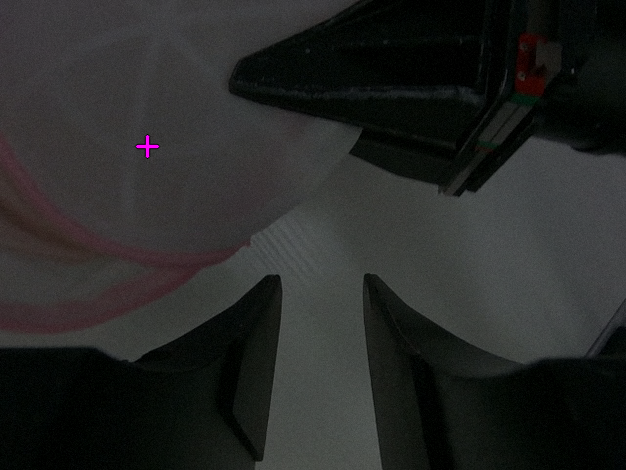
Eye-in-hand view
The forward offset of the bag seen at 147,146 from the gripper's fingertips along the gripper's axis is 0.023 m.
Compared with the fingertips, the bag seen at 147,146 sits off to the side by 0.058 m to the left.
